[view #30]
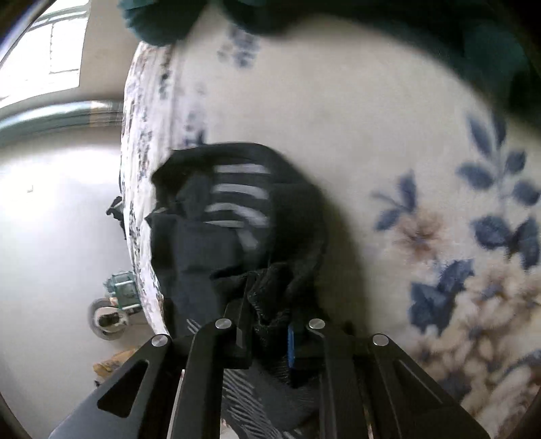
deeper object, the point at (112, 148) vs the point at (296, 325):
The point at (112, 148)
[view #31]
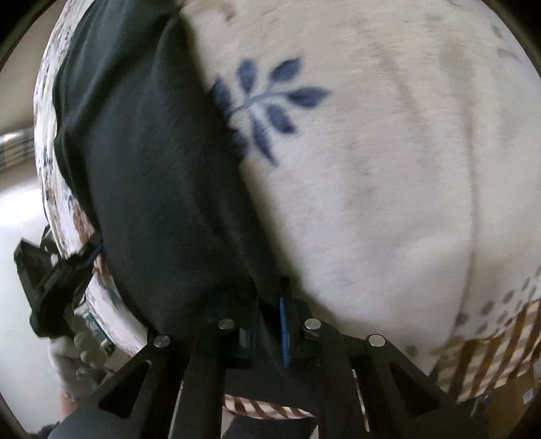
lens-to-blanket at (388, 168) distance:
6.7 centimeters
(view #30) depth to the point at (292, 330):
7.3 centimeters
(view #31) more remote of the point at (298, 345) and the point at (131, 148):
The point at (131, 148)
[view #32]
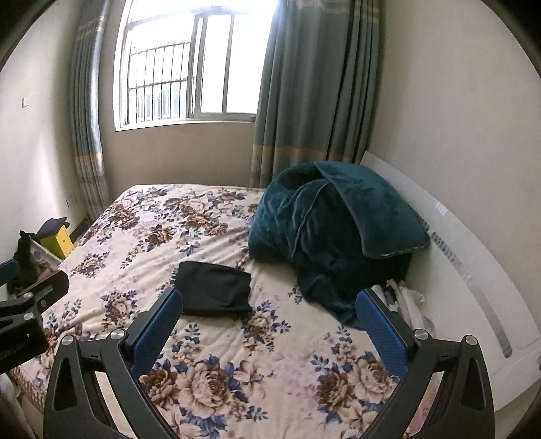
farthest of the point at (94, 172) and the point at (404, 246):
The point at (94, 172)
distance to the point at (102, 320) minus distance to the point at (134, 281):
-19.4 centimeters
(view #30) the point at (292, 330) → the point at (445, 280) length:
9.7 centimeters
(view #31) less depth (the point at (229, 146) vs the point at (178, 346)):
The point at (178, 346)
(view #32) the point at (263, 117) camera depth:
142.8 centimeters
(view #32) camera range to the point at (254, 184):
170.5 centimeters
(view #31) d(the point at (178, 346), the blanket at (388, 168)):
10.4 centimeters
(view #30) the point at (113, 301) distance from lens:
143.1 centimeters
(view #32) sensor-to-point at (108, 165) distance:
161.7 centimeters
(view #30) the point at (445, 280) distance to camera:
8.8 centimeters
